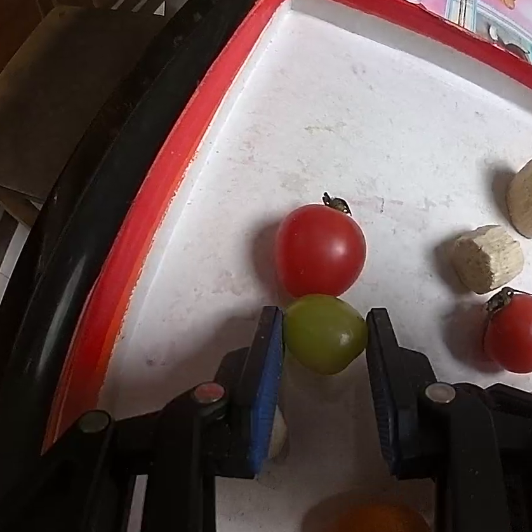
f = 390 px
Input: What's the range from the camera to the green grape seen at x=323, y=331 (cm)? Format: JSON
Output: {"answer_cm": 11}
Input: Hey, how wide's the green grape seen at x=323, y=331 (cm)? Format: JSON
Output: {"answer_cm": 2}
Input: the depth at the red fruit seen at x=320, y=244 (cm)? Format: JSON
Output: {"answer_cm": 12}
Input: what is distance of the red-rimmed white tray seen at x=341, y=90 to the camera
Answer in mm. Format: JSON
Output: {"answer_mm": 182}
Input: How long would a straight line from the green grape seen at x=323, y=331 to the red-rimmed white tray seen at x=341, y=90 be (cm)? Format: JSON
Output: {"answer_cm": 12}
